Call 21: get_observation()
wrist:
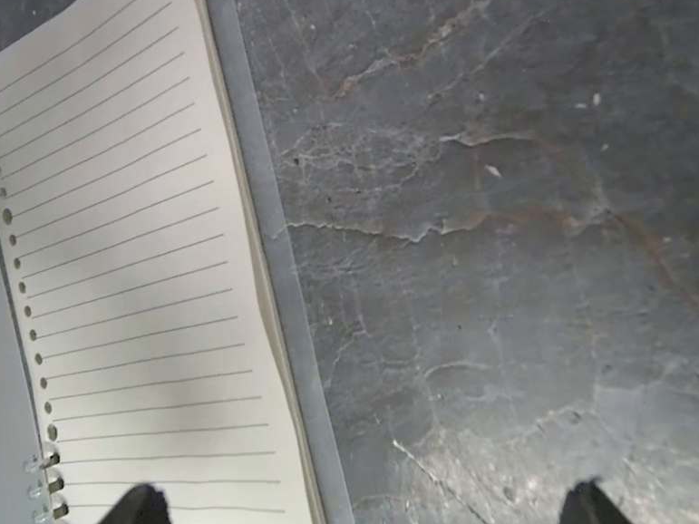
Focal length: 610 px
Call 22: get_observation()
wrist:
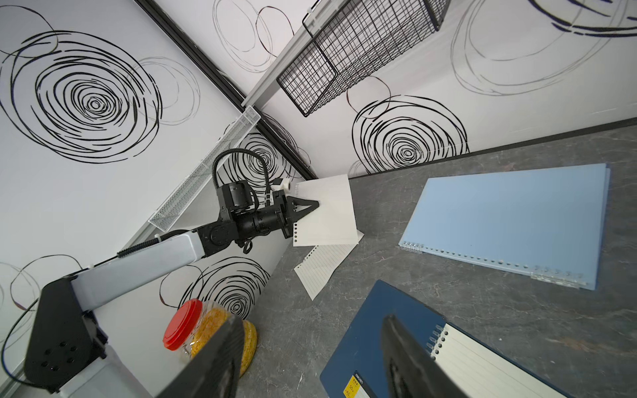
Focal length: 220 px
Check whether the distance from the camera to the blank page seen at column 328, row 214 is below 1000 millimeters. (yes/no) Yes
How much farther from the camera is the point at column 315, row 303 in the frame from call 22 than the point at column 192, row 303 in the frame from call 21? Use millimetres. 340 millimeters
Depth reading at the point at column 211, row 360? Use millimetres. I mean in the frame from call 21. Approx. 211 millimeters
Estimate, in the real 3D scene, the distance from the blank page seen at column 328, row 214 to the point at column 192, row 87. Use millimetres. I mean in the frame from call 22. Approx. 618 millimeters
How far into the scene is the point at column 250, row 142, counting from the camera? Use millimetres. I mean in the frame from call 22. Approx. 846 millimeters
